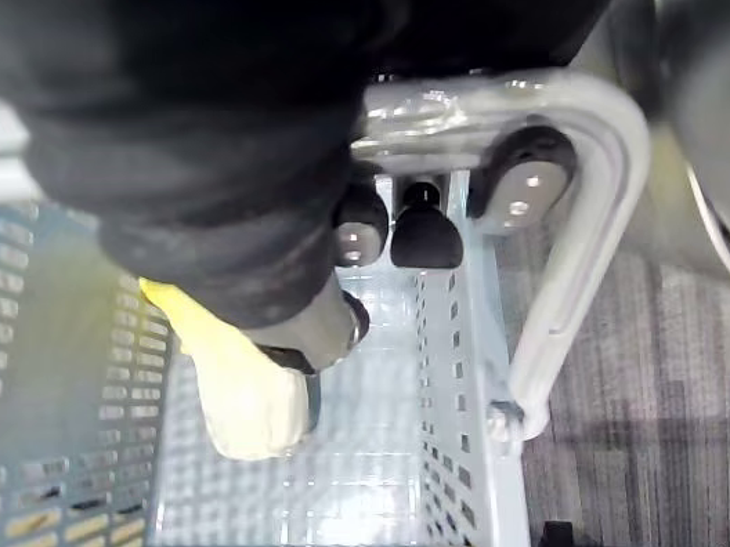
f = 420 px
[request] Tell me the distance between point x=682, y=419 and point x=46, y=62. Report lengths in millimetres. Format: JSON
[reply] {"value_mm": 858}
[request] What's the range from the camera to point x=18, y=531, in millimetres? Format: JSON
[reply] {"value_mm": 206}
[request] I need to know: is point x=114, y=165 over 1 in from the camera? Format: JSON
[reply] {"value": true}
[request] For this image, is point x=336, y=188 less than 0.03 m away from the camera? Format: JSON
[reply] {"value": false}
